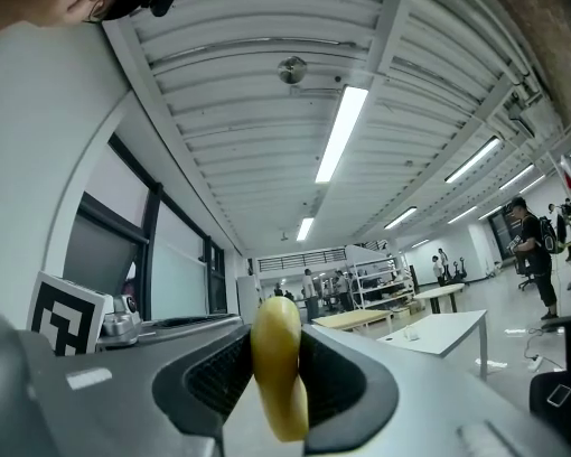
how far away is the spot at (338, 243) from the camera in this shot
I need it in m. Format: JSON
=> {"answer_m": 4.70}
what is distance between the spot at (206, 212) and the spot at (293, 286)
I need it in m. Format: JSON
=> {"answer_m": 3.64}
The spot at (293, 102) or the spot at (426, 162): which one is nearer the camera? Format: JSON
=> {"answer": "spot at (293, 102)"}
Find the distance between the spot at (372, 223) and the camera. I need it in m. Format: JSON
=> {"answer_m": 4.11}
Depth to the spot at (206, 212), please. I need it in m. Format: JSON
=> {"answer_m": 2.29}
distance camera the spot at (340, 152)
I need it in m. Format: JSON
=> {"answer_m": 1.52}
